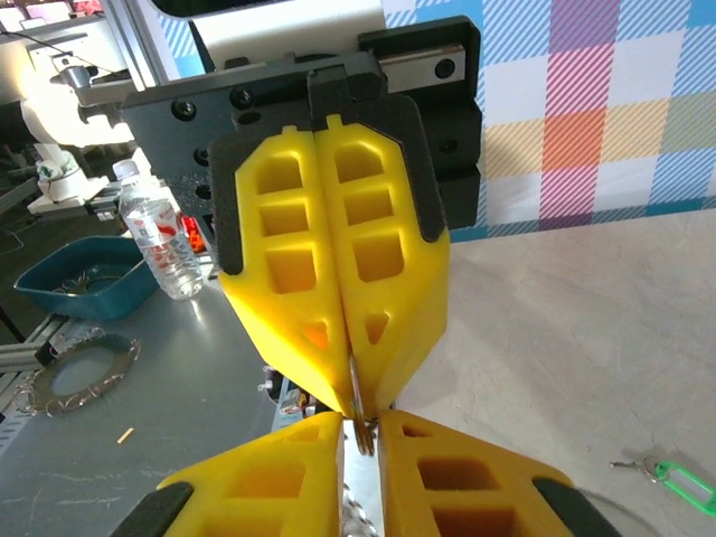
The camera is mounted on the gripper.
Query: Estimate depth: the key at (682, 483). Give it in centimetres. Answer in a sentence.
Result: Relative to the camera, the key at (682, 483) sits at a depth of 35.9 cm.
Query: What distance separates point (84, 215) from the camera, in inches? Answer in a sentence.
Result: The estimated depth of point (84, 215) from the camera is 46.2 in.
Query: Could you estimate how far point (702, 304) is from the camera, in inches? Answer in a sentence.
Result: Along the camera's viewing axis, point (702, 304) is 20.1 in out.
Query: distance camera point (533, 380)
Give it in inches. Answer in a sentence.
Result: Seen from the camera, point (533, 380) lies at a depth of 18.4 in.
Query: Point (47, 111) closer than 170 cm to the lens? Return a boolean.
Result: True
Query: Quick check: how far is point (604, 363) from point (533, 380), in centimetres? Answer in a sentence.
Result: Going straight from point (604, 363) to point (533, 380) covers 8.1 cm.
